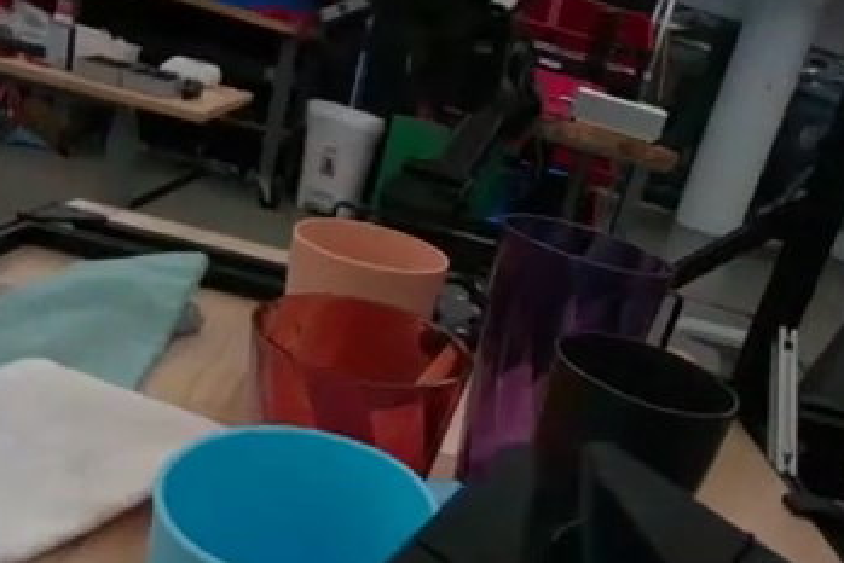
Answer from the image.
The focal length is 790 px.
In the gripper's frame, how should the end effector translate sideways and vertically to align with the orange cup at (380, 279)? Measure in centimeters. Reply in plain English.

The alignment correction needed for the orange cup at (380, 279) in the gripper frame is 6.4 cm left and 3.6 cm down.

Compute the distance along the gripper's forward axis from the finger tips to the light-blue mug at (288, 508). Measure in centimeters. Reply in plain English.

The light-blue mug at (288, 508) is 14.8 cm ahead.

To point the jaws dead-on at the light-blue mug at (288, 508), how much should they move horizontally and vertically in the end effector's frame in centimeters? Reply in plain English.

Translate 8.5 cm left and 9.4 cm down.

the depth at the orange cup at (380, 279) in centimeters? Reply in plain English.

Estimated at 35.9 cm.

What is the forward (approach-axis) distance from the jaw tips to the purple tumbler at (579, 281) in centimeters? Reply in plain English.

Something like 26.0 cm.

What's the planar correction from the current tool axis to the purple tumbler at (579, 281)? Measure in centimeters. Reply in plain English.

It's 2.8 cm right and 3.9 cm down in the gripper's frame.

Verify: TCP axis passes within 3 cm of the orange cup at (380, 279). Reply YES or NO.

NO

